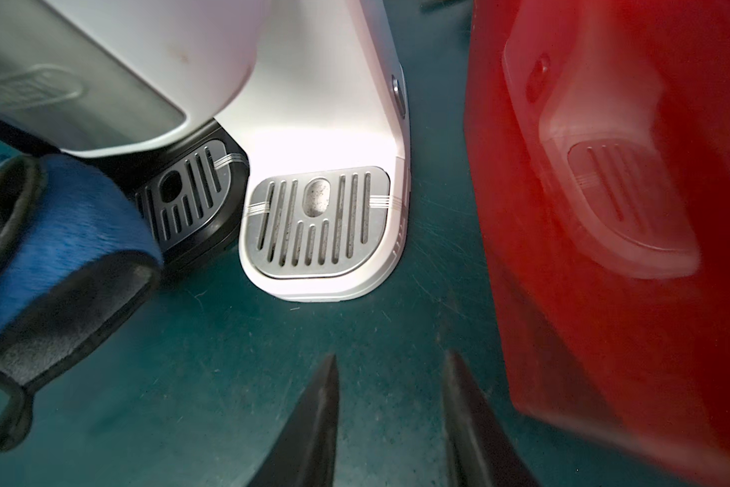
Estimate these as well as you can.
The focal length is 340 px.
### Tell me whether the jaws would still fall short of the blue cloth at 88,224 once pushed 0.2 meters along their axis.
No.

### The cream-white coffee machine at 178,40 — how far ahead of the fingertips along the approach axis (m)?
0.027 meters.

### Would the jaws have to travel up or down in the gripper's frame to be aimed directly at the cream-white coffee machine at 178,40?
Up.

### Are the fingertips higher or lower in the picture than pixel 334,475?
Higher.

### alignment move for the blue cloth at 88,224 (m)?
0.134 meters left, then 0.010 meters up.

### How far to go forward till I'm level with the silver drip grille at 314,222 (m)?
0.134 meters.

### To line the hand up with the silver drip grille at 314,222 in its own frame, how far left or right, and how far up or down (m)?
0.046 meters left, then 0.028 meters down.

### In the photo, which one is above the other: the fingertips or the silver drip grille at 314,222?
The silver drip grille at 314,222.

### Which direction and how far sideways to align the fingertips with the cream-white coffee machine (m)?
0.051 meters left.

